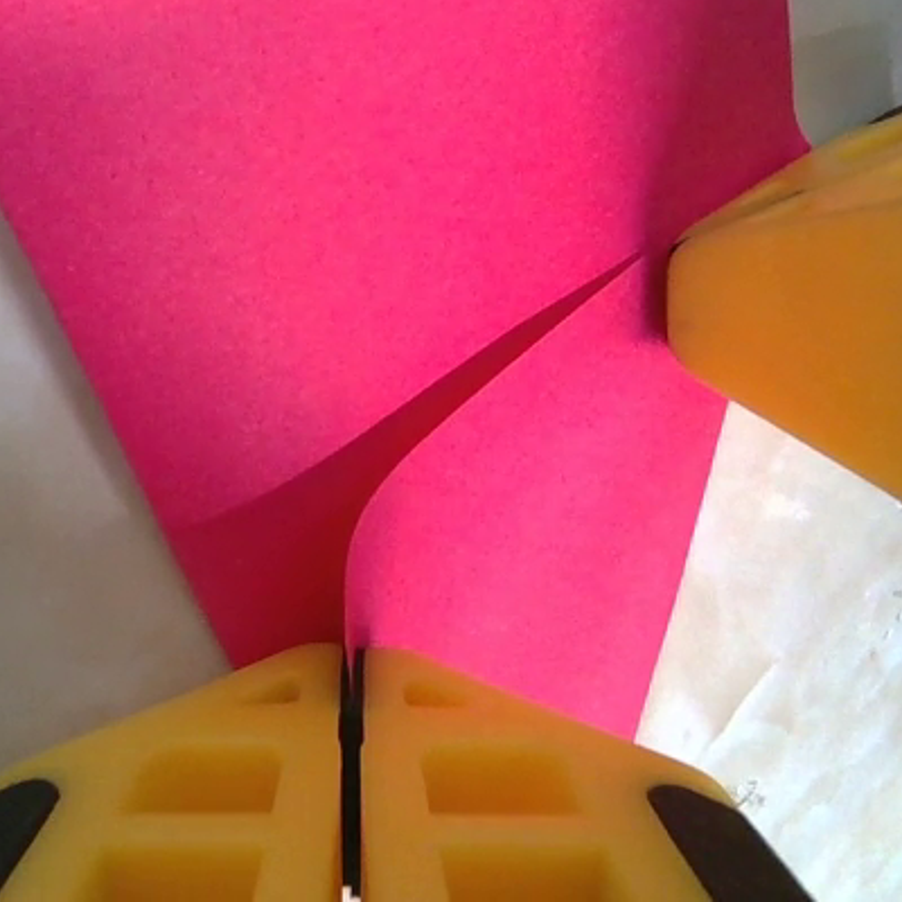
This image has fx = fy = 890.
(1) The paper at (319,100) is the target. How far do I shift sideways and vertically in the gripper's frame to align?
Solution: Move 0.3 centimetres to the left and 5.8 centimetres up.
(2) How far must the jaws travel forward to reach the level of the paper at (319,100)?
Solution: Something like 1.8 centimetres.
